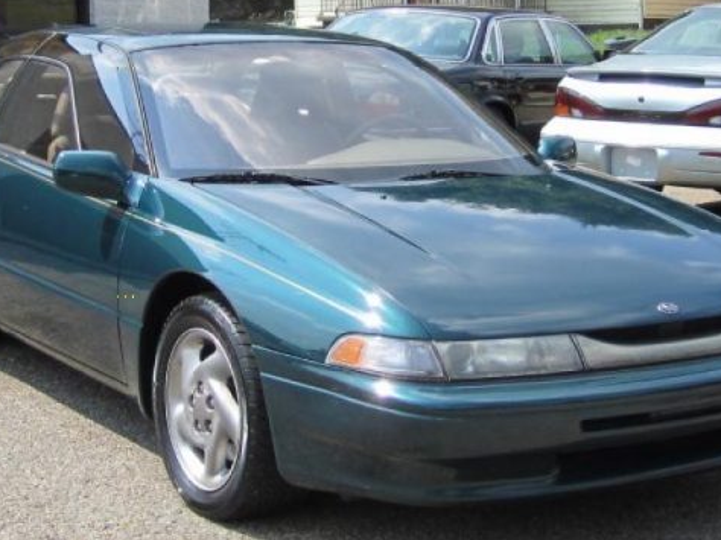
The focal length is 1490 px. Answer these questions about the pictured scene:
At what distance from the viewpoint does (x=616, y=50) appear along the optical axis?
11439 millimetres

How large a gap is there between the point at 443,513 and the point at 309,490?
44cm

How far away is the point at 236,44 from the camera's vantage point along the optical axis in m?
5.46

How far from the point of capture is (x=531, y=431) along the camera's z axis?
379 cm

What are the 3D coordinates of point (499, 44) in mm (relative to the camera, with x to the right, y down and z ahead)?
(1178, -1906, 12529)

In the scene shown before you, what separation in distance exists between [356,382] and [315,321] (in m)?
0.23

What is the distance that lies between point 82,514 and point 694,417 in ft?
6.02

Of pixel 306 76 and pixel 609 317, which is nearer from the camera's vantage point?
pixel 609 317

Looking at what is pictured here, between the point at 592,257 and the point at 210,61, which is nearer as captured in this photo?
the point at 592,257

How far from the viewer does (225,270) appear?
14.1 ft

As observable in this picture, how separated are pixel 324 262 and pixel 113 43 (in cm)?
178

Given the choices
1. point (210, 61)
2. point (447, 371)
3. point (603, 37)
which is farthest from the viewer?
point (603, 37)

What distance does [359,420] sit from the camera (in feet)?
12.5

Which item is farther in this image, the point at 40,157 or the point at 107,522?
the point at 40,157

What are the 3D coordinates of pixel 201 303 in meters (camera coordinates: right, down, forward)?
(-0.46, 0.10, 4.38)

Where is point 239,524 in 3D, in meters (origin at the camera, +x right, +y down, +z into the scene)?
(-0.35, 0.74, 4.36)

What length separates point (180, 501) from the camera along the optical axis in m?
4.62

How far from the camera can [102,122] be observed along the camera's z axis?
5.21 meters

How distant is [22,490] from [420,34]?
8421 millimetres

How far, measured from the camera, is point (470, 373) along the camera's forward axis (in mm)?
3802

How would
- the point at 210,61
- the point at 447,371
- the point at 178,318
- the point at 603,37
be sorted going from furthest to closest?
the point at 603,37
the point at 210,61
the point at 178,318
the point at 447,371

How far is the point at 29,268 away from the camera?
5372mm

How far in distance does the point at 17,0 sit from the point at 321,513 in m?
13.3
